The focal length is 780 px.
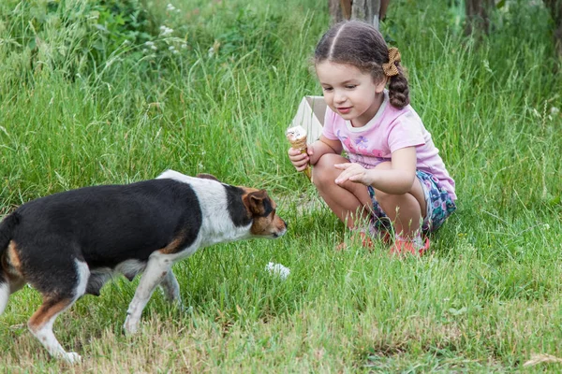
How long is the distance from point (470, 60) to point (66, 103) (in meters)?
3.28

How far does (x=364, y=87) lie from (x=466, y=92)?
7.63 ft

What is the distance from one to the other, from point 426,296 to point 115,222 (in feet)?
4.76

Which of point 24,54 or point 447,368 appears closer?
point 447,368

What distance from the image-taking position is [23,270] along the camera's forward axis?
3.26 meters

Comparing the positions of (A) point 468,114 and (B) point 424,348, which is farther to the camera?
(A) point 468,114

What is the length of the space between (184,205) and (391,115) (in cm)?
138

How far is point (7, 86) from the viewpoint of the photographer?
19.2ft

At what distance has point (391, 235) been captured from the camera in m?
4.62

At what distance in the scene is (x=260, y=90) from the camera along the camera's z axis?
6559 millimetres

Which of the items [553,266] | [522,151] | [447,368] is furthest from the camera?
[522,151]

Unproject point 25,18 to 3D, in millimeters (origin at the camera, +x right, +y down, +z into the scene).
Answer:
(-2139, -1417, 6570)

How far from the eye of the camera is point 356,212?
447cm

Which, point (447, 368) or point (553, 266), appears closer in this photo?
point (447, 368)

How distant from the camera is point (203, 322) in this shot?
3.56m

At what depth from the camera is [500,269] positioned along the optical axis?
13.5 feet

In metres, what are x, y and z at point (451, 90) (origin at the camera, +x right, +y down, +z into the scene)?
(1.32, -0.75, 6.06)

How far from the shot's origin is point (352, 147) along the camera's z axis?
452 centimetres

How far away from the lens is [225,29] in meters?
7.92

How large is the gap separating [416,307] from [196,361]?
3.43 feet

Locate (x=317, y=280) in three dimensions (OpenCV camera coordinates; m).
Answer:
(0.19, 0.47, 3.93)

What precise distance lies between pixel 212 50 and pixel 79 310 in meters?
3.58

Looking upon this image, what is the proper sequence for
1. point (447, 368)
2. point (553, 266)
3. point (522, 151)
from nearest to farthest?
point (447, 368)
point (553, 266)
point (522, 151)
